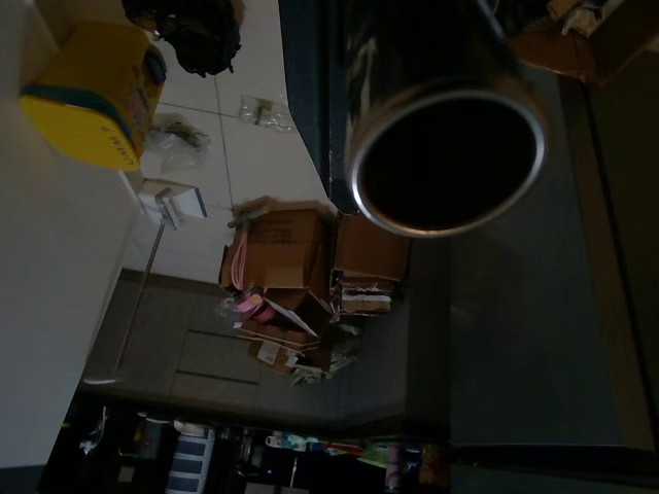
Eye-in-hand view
nearer the camera, the spot at column 42, row 141 or the spot at column 568, row 64 - The spot at column 568, row 64.
the spot at column 454, row 378 depth value - 90.8 centimetres.
nearer of the spot at column 580, row 58 and the spot at column 240, row 295 - The spot at column 580, row 58.
camera depth of the spot at column 28, row 43 - 91.0 centimetres.
the spot at column 292, row 312 ↔ the spot at column 42, row 141 distance - 87.8 centimetres.
the spot at column 292, row 312 range from camera - 143.8 centimetres.
the spot at column 240, row 295 → the spot at column 454, row 378 length - 88.0 centimetres.
